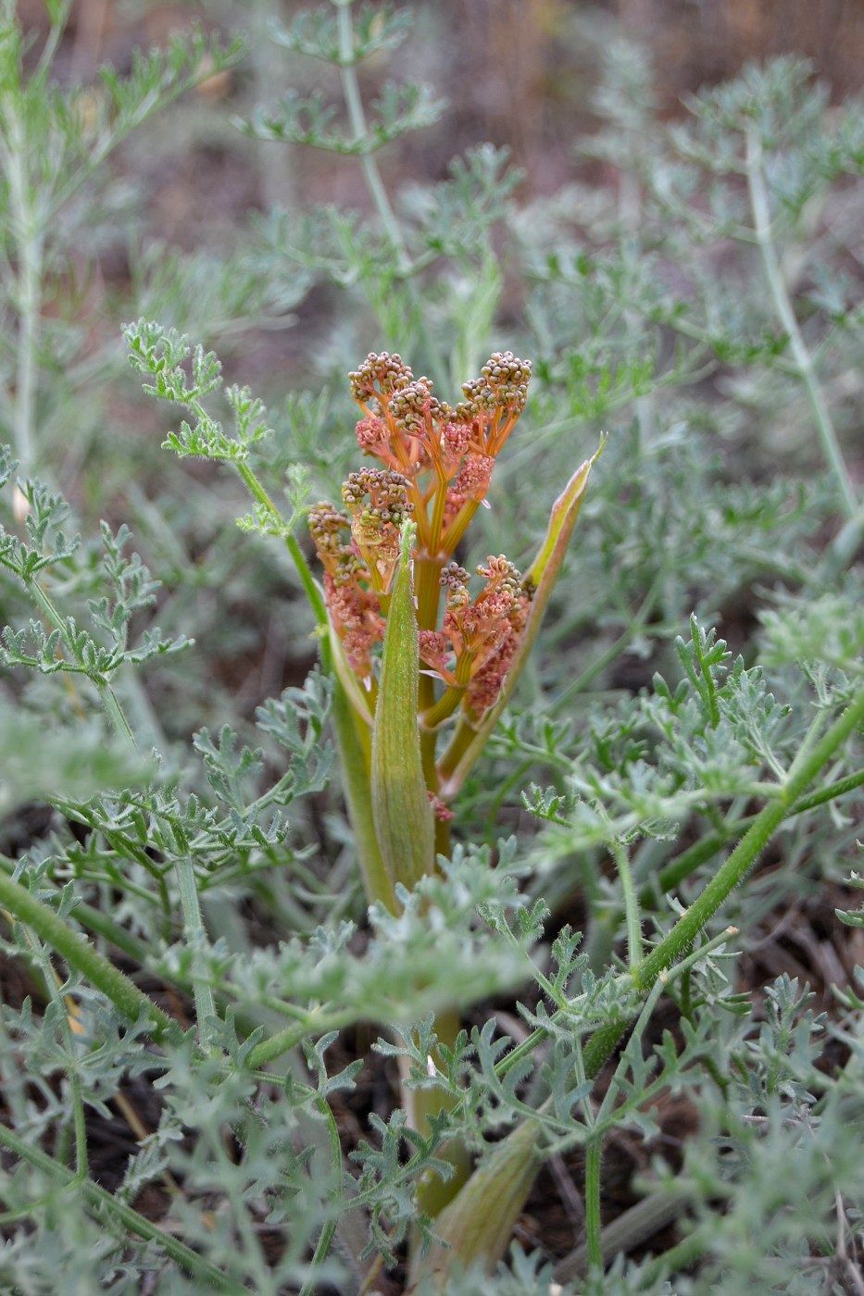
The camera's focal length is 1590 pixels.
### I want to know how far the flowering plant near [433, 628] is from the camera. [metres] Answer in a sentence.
The camera is separated from the flowering plant near [433, 628] by 0.40 m.

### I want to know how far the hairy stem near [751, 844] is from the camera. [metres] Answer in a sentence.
The camera is separated from the hairy stem near [751, 844] by 0.35 m.

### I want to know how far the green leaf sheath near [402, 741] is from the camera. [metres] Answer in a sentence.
The camera is separated from the green leaf sheath near [402, 741] by 0.37 m.

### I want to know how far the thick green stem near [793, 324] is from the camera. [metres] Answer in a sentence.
The camera is separated from the thick green stem near [793, 324] by 0.57 m.

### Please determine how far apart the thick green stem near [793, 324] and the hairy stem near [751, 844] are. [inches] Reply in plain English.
Straight-line distance, the thick green stem near [793, 324] to the hairy stem near [751, 844]: 11 in.

